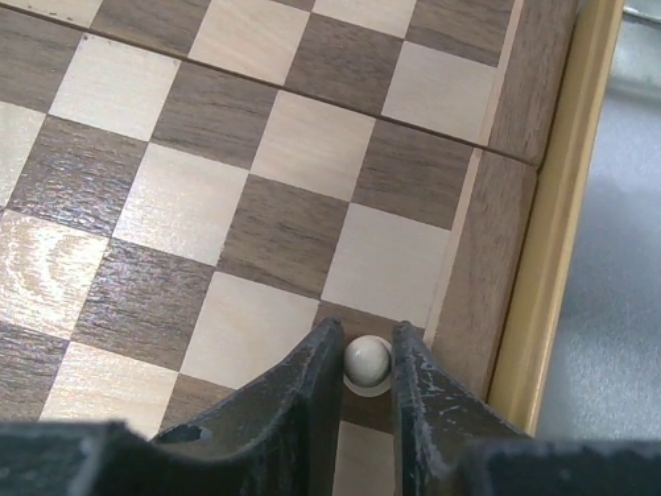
(1) Tell me the distance from the camera to point (236, 306).
A. 160 mm
B. 73 mm
Solution: A
(2) Please report the distance between the lens and point (28, 228).
A. 166 mm
B. 74 mm
C. 111 mm
D. 250 mm
Solution: A
(3) Of point (177, 187) and point (549, 273), which lies nearer to the camera?
A. point (177, 187)
B. point (549, 273)
Solution: B
(4) Point (230, 79) — depth?
A. 70 mm
B. 177 mm
C. 111 mm
Solution: B
(5) I want to know how far point (549, 273) is from point (177, 187).
A. 105 mm
B. 210 mm
Solution: A
(6) How far from the camera would you say point (259, 78) is?
A. 177 mm
B. 383 mm
Solution: A
